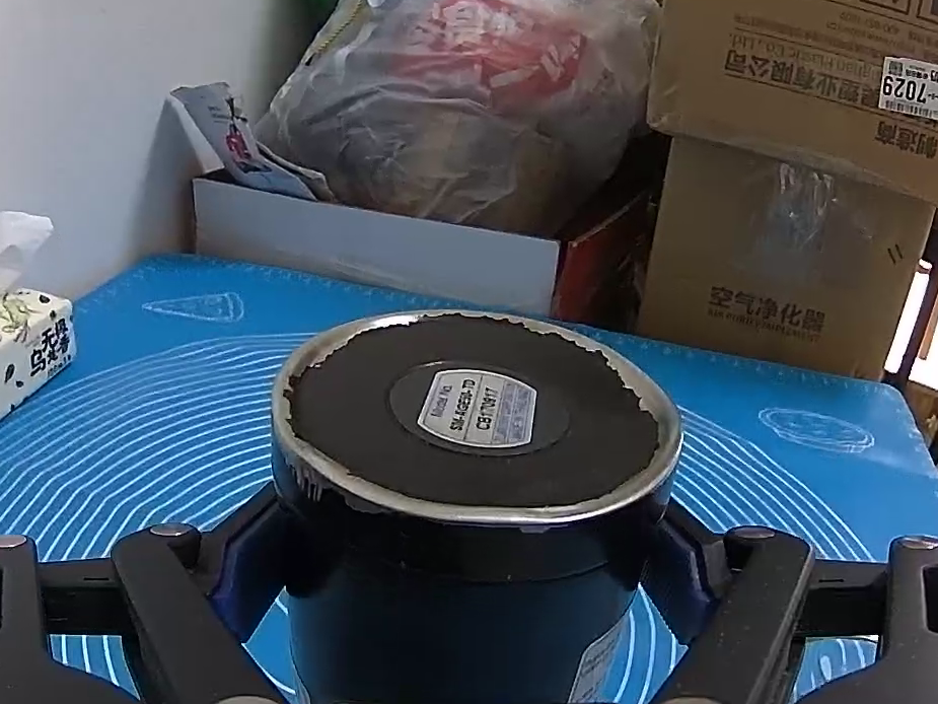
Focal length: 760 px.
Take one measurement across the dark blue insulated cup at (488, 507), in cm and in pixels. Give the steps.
Real size ≈ 5.4 cm
Edges: (290, 521), (669, 495)
Size in the image = √((669 - 290)² + (521 - 495)²) = 380 px
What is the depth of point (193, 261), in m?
0.680
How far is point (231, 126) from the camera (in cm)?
60.7
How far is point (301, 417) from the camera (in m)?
0.109
